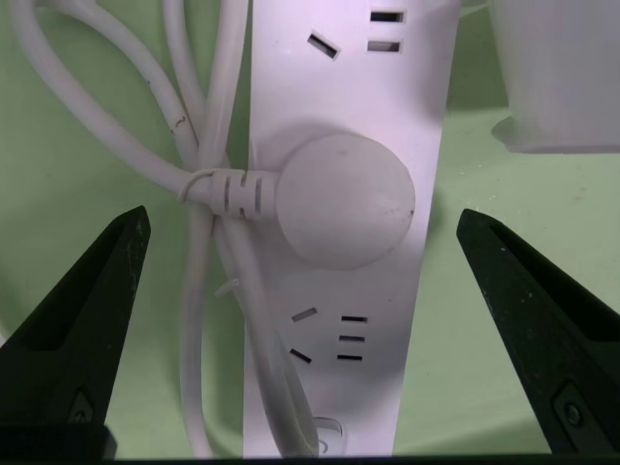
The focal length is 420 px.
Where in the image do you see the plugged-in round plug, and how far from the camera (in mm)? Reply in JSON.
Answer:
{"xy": [345, 200], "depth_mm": 94}

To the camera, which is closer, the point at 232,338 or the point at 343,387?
the point at 343,387

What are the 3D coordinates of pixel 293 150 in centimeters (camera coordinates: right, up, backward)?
(-0.4, 2.0, -10.4)

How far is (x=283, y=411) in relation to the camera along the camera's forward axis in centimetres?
9.7

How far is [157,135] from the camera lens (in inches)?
5.25

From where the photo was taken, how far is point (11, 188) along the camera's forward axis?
137 millimetres

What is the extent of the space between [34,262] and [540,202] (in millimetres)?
178

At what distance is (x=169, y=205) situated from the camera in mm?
140

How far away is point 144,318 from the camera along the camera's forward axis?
0.152 m

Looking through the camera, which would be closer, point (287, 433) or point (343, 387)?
point (287, 433)

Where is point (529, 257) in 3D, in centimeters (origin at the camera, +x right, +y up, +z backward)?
(5.0, -0.6, -9.9)

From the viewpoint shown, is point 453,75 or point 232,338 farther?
point 232,338

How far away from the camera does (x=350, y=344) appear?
0.122 metres

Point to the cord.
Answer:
[196, 130]

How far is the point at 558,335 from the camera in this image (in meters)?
0.083

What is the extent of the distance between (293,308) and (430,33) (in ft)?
0.254

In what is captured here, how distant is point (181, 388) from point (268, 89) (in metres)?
0.115

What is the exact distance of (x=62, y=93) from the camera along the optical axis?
0.097 m

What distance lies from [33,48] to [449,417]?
7.20 inches
